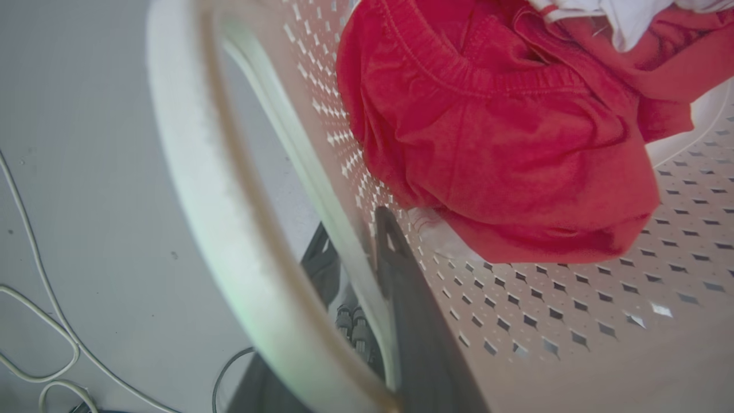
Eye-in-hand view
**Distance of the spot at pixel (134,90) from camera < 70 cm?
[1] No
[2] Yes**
2

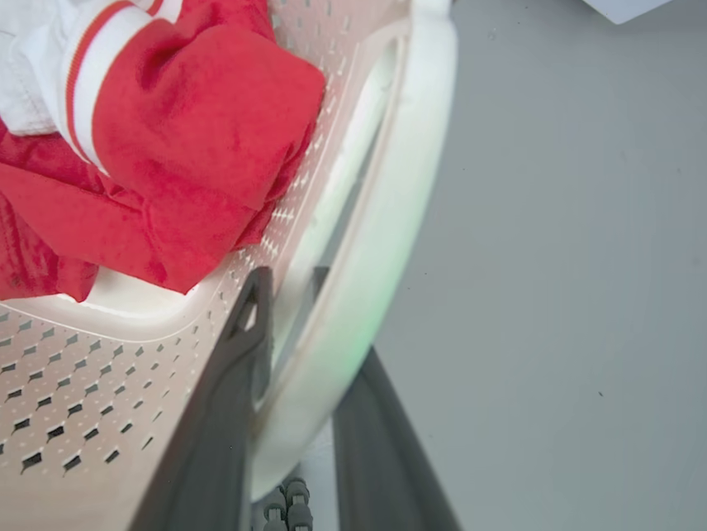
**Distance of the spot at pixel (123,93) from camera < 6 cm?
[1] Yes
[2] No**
2

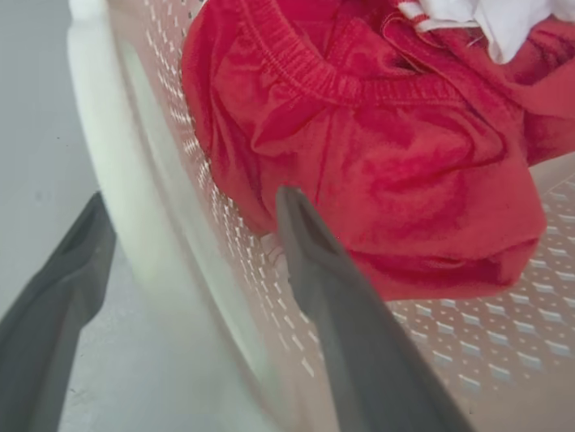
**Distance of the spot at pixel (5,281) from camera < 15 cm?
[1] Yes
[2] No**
2

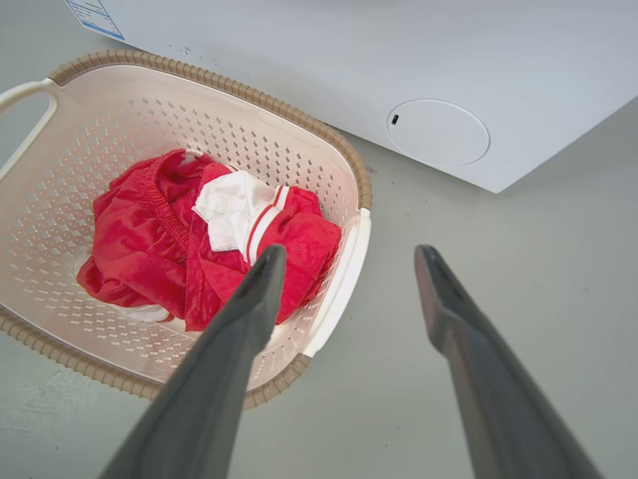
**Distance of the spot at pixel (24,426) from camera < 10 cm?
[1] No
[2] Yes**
1

